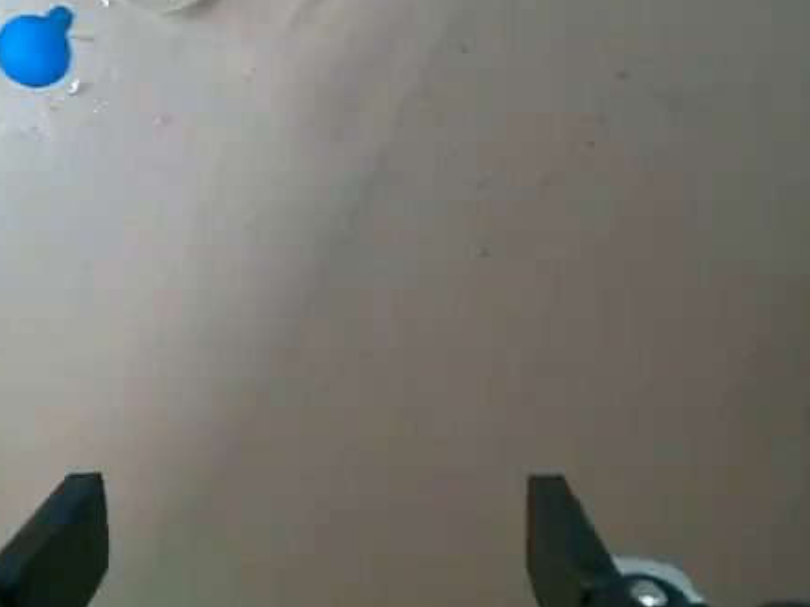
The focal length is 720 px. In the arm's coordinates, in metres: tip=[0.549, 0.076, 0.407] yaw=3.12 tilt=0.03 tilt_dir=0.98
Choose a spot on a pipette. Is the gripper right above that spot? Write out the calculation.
Pipette: at (32, 50)
Spot straight below the gripper: (359, 232)
Error right in the picture ≈ -0.150 m
Error up in the picture ≈ 0.117 m
Picture right, in the arm's axes = (cos(yaw), sin(yaw)) = (cos(3.12), sin(3.12)) = (-1.000, 0.022)
Picture up, in the arm's axes = (-sin(yaw), cos(yaw)) = (-0.022, -1.000)
Move = error right × picture right + error up × picture up = -0.150 × (-1.000, 0.022) + 0.117 × (-0.022, -1.000) = (0.147, -0.120) m
Target = tip + move = (0.549, 0.076) + (0.147, -0.120) = (0.696, -0.044) m
Length of the move = √(0.147² + (-0.120)²) = 0.190 m
Lined up (within 0.02 m)? 0.190 ≥ 0.02, so no
